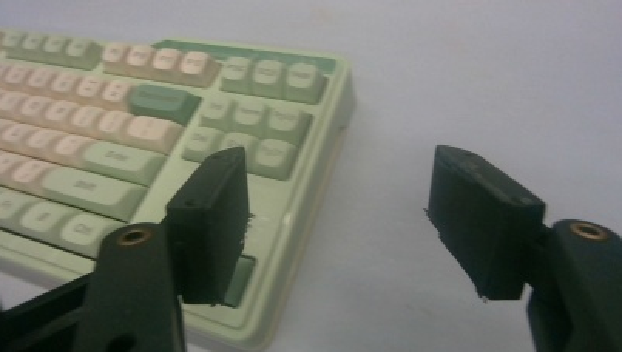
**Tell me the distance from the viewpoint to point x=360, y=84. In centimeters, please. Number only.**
21.9

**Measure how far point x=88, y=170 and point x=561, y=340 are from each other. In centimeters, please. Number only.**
19.3

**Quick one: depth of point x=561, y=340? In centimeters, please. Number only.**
6.2

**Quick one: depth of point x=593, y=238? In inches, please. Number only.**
2.6

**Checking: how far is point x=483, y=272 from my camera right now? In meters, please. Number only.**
0.079

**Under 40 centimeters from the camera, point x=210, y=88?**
Yes

